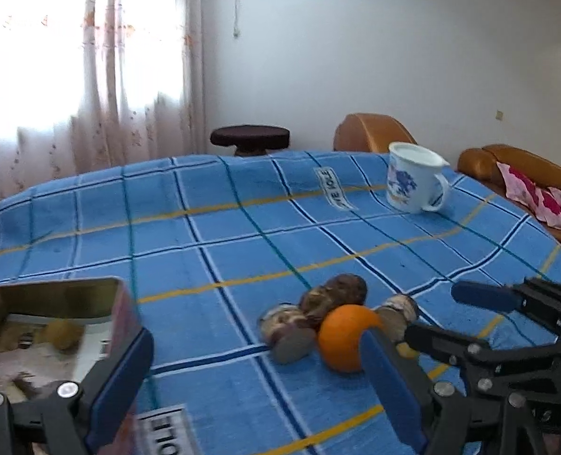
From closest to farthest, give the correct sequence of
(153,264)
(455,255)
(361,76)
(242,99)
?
(153,264), (455,255), (361,76), (242,99)

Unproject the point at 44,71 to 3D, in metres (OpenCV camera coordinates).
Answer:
(-0.935, -0.682, 0.748)

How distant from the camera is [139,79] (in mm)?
1441

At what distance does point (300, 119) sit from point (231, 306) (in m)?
2.405

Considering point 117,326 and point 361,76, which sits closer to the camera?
point 117,326

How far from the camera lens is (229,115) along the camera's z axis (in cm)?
242.7

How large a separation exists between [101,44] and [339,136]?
1.589m

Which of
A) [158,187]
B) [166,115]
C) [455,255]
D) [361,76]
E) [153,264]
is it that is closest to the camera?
[153,264]

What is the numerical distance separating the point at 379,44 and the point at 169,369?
2677 mm

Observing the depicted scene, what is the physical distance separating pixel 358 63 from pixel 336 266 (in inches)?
95.27

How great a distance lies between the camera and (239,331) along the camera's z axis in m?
0.209

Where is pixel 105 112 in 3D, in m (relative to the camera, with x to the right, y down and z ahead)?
(-0.841, -0.590, 1.146)

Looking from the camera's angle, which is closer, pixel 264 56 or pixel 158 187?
pixel 158 187

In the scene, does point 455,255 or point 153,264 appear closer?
point 153,264

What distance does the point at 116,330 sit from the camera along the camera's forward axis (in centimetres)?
14.8

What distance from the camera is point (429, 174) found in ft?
1.314

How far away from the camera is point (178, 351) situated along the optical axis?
186mm

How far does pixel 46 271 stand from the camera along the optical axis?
24.8 centimetres

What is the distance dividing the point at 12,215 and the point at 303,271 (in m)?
0.428

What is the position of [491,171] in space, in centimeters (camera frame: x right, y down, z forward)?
(181.4, -51.6, 194.1)

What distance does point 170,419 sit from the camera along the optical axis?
0.136m

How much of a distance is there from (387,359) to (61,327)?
217mm

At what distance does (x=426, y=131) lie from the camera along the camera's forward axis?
229.2 cm
